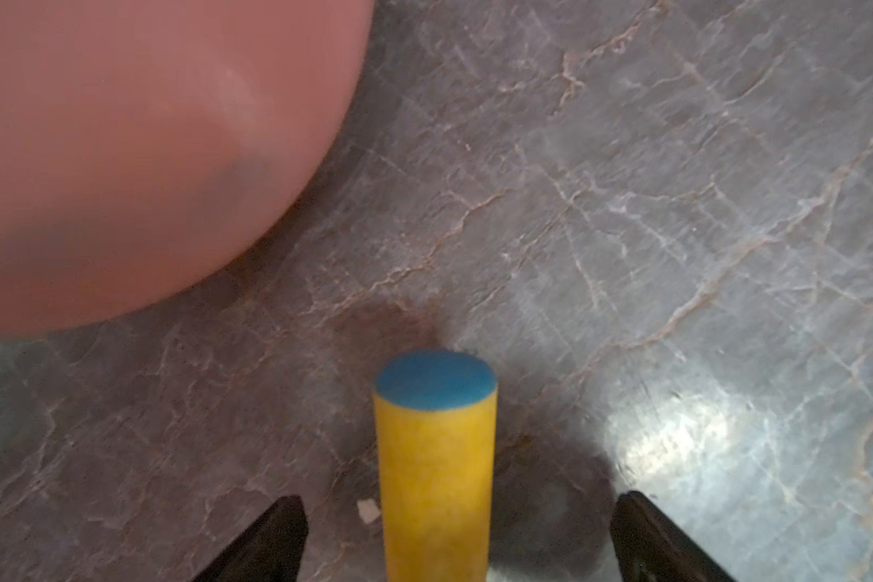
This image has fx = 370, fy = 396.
<question>What's the distance between the gripper's fingertips and the yellow handle near (432,516)?</question>
<answer>2.6 centimetres</answer>
